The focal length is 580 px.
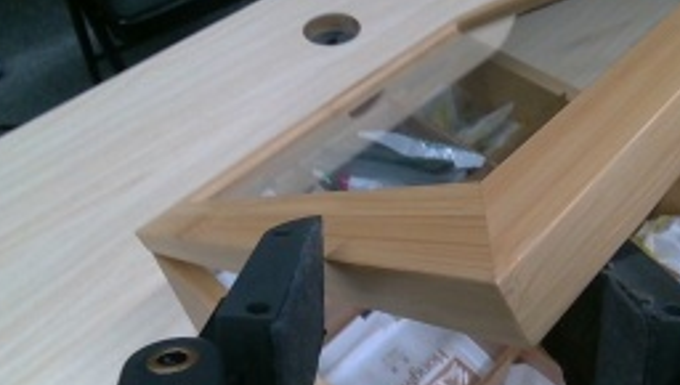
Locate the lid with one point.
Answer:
(572,168)

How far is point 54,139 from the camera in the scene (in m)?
0.44

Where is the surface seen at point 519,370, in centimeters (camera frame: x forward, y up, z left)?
(23.2, -7.5, -7.5)

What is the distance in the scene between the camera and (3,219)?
0.39 m

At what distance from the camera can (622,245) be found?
9.3 cm

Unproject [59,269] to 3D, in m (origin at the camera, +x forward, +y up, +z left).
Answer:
(0.362, -0.047, 0.168)

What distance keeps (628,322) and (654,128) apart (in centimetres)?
3.7

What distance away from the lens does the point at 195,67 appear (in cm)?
49.0

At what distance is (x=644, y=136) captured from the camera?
0.09 meters

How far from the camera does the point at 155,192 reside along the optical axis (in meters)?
0.40

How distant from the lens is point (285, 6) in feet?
1.78

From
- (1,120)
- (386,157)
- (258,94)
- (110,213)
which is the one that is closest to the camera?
(386,157)

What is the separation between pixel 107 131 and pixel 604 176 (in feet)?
1.37

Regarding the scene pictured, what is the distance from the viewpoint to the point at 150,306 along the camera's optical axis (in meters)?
0.34

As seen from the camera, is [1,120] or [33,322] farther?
[1,120]

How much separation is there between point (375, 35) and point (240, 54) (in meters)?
0.11

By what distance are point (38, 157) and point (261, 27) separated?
0.21 m

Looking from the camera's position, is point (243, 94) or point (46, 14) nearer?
point (243, 94)

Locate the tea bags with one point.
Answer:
(415, 383)
